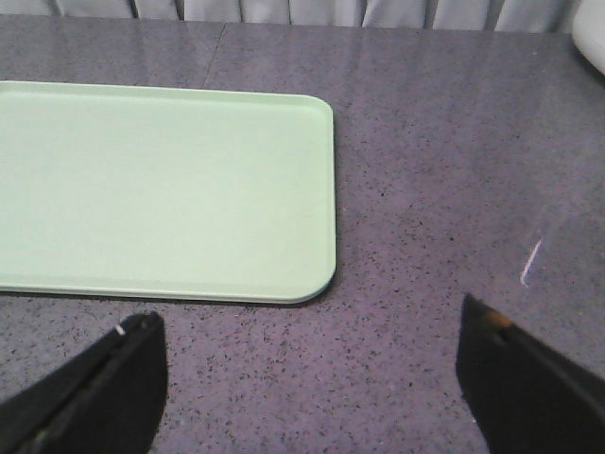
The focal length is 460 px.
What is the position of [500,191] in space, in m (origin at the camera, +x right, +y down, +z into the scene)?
(0.174, -0.021, 0.405)

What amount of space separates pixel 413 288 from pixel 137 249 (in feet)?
0.666

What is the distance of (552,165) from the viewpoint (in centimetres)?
43.4

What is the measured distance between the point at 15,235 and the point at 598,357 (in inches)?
16.16

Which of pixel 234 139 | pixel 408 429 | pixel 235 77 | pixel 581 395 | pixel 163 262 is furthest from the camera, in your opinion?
pixel 235 77

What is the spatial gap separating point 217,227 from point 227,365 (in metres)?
0.117

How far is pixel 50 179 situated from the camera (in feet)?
1.311

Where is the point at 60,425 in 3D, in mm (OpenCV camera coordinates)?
(-36, 32, 71)

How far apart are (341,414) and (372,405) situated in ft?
0.062

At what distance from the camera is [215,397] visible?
26.9 centimetres

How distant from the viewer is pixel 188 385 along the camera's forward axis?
10.80 inches

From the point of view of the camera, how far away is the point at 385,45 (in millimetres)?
612

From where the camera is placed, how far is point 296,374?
0.280 meters

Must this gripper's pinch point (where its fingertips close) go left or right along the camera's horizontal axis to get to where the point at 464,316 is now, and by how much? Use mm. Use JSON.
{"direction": "right", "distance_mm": 36}

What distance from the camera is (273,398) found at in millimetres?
269

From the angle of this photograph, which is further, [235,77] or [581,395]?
[235,77]

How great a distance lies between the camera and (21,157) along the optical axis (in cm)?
42.0

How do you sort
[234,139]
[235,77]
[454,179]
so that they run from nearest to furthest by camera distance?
[454,179], [234,139], [235,77]

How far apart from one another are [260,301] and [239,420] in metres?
0.075

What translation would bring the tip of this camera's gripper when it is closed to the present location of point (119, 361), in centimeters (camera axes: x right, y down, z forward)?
(-3.8, -0.4, -2.5)

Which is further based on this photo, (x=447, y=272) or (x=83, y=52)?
(x=83, y=52)

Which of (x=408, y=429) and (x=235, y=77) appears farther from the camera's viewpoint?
(x=235, y=77)

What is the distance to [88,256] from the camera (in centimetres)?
34.0

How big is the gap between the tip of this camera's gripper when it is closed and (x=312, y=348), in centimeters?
18.3

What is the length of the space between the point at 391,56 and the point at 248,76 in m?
0.186

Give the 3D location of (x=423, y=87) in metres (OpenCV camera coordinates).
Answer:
(0.142, -0.147, 0.535)

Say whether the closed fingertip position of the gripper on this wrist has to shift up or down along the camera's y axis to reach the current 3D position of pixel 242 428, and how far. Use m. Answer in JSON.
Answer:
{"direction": "down", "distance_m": 0.085}
